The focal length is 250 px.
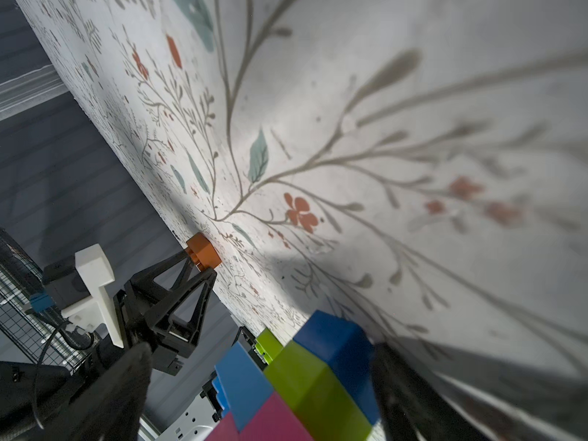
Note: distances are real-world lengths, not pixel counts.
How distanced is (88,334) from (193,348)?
107mm

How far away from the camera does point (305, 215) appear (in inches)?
3.25

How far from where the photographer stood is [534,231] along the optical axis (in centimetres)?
4.0

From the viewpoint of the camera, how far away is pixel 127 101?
0.565 feet

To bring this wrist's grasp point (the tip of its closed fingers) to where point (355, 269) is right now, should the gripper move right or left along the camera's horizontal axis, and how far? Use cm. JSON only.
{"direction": "right", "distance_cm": 3.0}

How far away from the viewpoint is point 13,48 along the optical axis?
0.439m

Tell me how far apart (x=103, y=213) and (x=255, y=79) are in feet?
2.488

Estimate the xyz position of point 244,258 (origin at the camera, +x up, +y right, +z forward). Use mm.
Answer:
(-27, -39, 186)

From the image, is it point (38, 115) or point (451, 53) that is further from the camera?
point (38, 115)

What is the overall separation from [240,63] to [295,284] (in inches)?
3.90

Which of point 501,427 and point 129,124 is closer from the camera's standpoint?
point 501,427

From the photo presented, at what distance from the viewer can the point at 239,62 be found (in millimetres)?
61

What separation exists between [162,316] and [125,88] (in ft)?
0.614

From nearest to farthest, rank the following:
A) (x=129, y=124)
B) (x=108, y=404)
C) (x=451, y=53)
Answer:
(x=451, y=53) → (x=108, y=404) → (x=129, y=124)

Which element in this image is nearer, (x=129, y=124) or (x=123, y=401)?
(x=123, y=401)

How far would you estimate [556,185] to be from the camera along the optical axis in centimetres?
3.5

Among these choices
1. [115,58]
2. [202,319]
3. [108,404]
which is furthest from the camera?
[202,319]

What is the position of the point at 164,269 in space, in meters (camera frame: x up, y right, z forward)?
(-0.055, -0.158, 0.284)

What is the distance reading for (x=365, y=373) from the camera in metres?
0.103

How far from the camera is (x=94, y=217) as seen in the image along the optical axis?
23.93 inches

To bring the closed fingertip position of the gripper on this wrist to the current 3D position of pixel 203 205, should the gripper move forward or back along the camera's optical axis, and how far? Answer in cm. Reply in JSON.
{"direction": "forward", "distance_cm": 9.0}

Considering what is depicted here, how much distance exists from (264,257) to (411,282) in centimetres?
9.3

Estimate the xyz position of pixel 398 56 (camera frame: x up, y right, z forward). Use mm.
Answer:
(22, 15, 37)

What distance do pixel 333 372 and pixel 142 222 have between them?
73.0 cm

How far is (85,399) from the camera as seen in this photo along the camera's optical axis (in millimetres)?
62

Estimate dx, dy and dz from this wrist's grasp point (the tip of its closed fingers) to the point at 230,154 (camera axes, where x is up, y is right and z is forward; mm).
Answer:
(74, -15, 1)

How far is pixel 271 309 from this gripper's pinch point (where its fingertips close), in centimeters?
12.9
